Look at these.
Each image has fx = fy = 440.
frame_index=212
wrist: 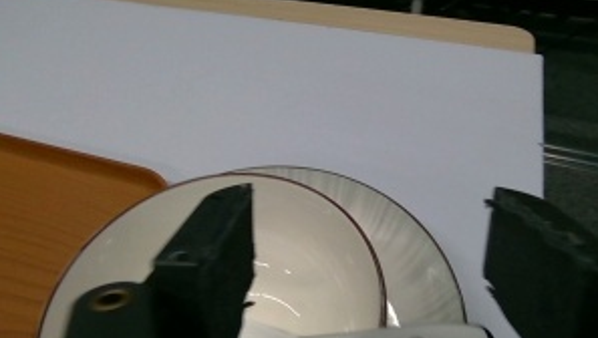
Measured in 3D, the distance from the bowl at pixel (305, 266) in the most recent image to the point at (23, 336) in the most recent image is 6 inches.
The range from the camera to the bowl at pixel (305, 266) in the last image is 7 inches.
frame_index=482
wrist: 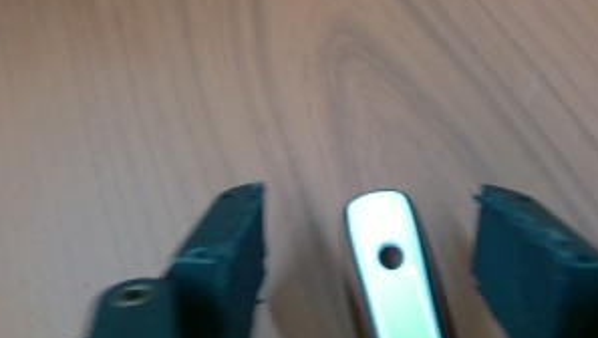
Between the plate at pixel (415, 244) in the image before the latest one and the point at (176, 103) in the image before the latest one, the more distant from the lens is the point at (176, 103) in the image before the latest one.
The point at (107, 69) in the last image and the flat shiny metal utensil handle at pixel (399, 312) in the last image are 5 inches apart.
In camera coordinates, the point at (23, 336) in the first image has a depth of 9 inches.
